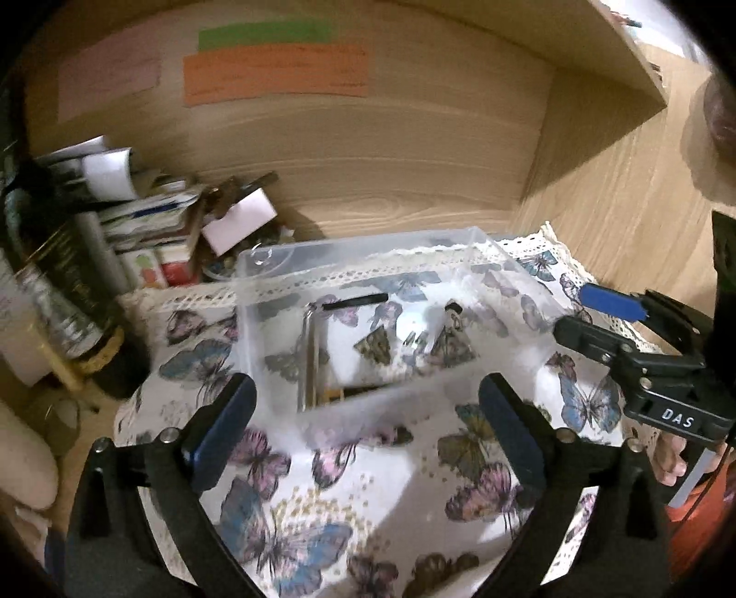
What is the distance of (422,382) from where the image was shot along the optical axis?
0.15 meters

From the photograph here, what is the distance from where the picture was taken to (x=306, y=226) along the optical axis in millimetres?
358

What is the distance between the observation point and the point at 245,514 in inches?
5.30

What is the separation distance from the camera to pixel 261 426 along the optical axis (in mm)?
186

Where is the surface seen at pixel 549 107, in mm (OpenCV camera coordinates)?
(306, -320, 323)

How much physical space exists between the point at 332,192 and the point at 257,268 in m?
0.15

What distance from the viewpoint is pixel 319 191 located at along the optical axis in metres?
0.33

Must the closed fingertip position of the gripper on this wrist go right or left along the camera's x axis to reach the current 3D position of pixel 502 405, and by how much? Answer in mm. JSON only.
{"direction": "right", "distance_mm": 48}

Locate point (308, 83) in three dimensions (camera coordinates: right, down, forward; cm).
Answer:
(-6.4, -23.1, 23.8)

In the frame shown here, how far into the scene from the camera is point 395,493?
16.2 cm

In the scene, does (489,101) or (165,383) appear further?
(489,101)

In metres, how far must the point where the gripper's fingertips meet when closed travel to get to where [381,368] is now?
0.11

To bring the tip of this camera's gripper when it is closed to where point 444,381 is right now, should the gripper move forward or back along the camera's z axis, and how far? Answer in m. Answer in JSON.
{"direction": "forward", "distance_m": 0.031}

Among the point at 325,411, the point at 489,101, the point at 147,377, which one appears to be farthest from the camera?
the point at 489,101

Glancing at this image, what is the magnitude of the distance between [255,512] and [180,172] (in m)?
0.34

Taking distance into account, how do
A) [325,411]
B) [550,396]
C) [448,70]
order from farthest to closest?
[448,70] → [550,396] → [325,411]

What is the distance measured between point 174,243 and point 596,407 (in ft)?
1.46

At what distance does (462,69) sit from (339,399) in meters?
0.41

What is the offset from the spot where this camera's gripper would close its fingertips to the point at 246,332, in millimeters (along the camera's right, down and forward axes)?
(-76, -13, 35)

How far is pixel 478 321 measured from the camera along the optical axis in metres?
0.29

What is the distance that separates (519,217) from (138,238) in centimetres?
56.9

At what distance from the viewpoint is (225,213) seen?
231 mm

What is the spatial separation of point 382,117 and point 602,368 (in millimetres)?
399

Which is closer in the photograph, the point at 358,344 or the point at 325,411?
the point at 325,411

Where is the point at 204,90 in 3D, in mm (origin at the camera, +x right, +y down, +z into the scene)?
(-171, -215, 198)

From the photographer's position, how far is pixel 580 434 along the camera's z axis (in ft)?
0.64

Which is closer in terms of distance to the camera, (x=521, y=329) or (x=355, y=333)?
(x=355, y=333)
